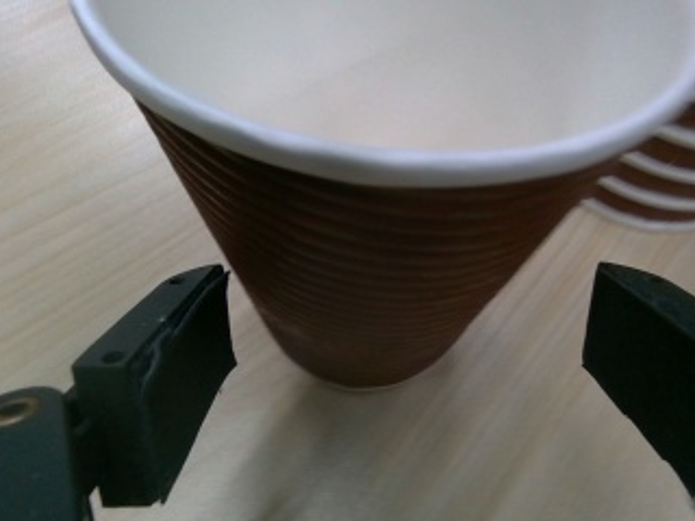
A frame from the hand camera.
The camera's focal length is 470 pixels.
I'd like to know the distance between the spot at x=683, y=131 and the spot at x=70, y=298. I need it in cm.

20.5 cm

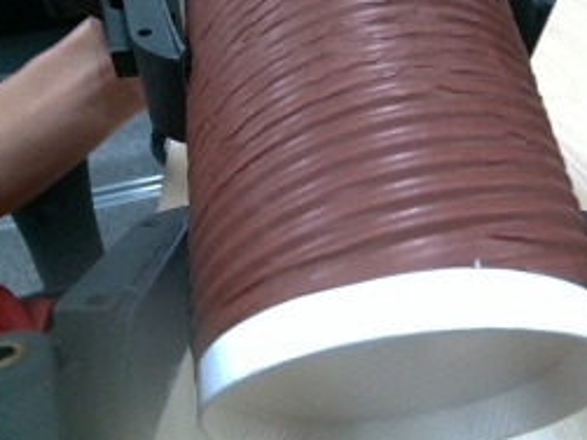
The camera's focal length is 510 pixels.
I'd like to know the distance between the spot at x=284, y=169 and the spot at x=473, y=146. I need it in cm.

2.4 cm

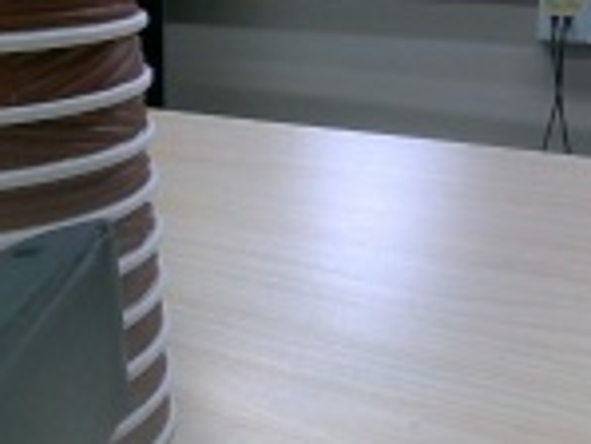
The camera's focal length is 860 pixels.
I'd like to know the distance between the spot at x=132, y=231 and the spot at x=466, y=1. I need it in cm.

136.2 cm

